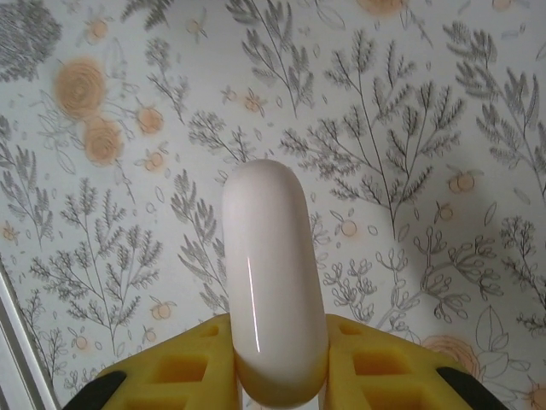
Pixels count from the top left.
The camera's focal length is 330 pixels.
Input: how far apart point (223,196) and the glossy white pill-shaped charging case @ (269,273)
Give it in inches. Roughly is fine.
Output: 1
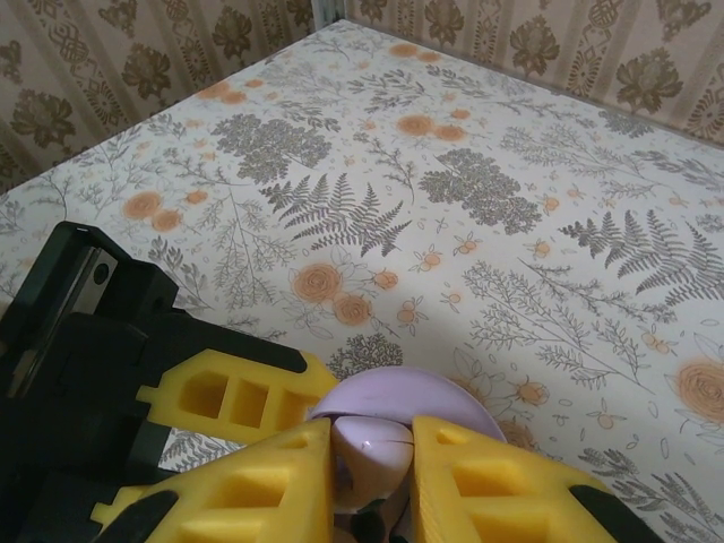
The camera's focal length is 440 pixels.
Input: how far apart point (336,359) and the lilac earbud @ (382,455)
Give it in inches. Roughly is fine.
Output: 10
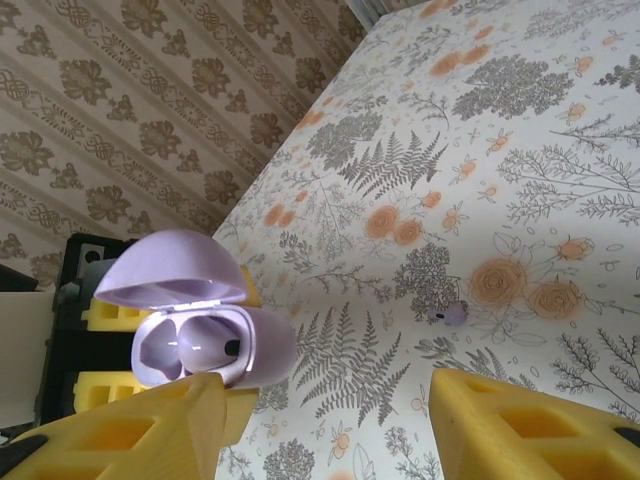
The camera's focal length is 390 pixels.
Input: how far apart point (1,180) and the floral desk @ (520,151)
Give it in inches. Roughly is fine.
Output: 28
